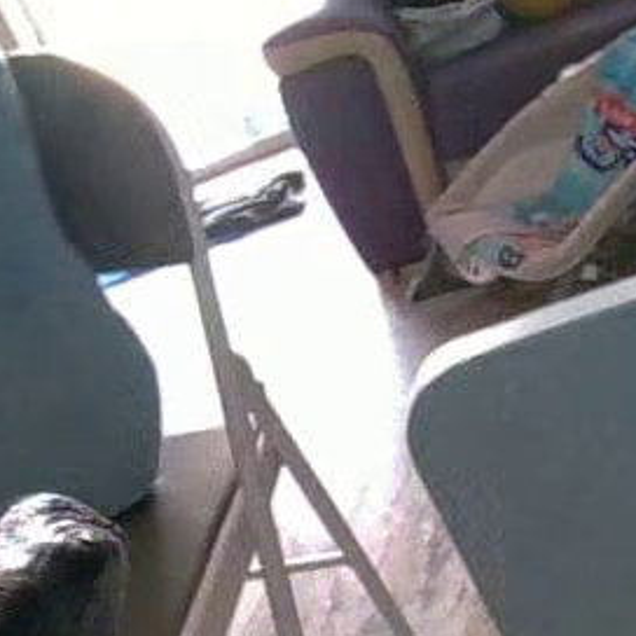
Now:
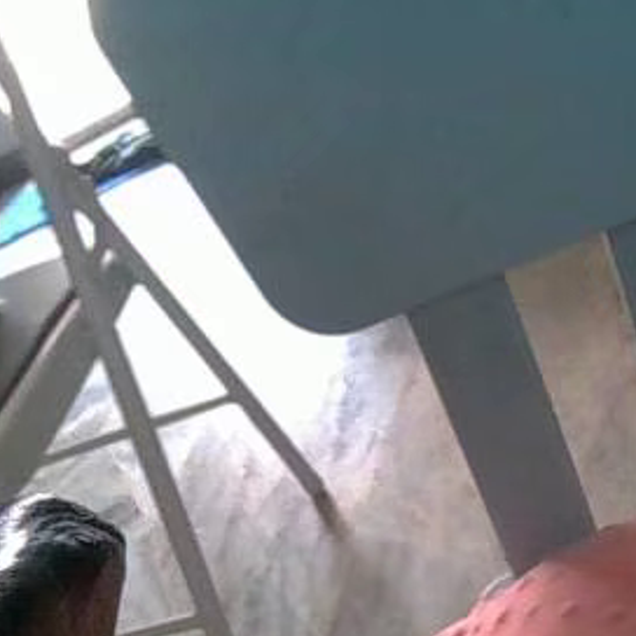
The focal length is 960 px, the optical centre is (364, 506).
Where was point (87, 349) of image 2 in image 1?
[248, 545]
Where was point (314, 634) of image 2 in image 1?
out of view
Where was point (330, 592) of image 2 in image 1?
out of view
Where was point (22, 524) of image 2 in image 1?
on the gripper
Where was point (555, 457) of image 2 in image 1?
out of view
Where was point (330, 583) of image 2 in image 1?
out of view
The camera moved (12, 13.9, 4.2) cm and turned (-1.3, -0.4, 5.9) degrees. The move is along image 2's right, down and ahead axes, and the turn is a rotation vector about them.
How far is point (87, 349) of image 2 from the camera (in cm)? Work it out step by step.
Match in image 1: (248, 545)
Lens distortion: small
Without the rotation = (248, 545) rotated by (1.3, 0.4, -5.9) degrees = (258, 535)
Shift in y = 535 − 349 = 186 px
Pixels from centre = 535 − 506 = 29 px
Depth = (focal length × move down − pixels from centre × move ahead) / shift = (960 × 13.9 − 29 × 4.2) / 186 = (13344 − 121.8) / 186 = 13222.2 / 186 = 71.1 cm
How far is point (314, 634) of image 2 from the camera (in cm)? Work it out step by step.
Match in image 1: out of view, so can't triangulate
Depth ≈ 89.8 cm
